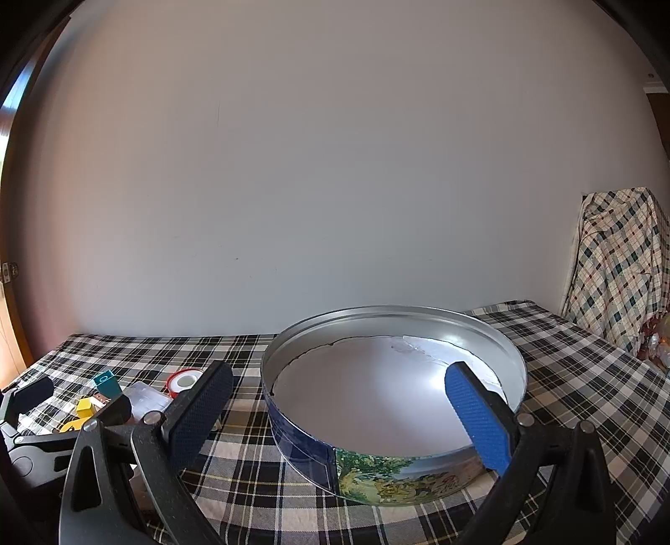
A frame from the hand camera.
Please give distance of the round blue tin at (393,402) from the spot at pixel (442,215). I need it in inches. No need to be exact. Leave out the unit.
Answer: 13
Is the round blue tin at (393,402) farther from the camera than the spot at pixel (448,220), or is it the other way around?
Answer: spot at pixel (448,220)
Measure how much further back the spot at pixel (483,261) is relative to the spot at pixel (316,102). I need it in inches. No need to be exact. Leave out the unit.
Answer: 4
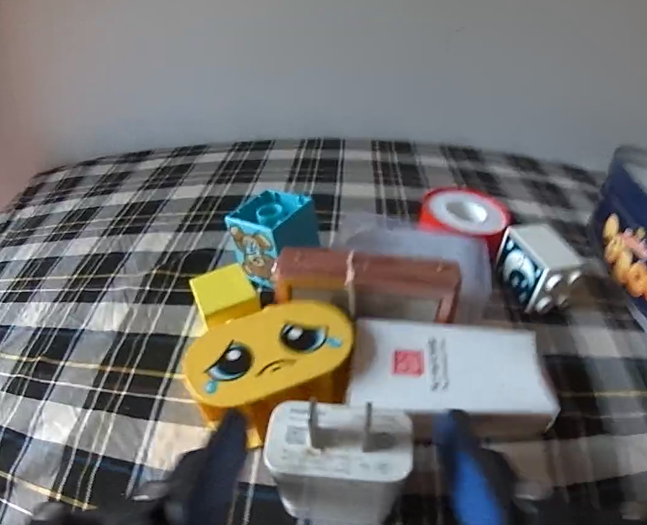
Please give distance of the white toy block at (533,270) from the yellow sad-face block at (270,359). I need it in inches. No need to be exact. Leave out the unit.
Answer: 5
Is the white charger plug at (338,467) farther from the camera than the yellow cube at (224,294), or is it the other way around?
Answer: yellow cube
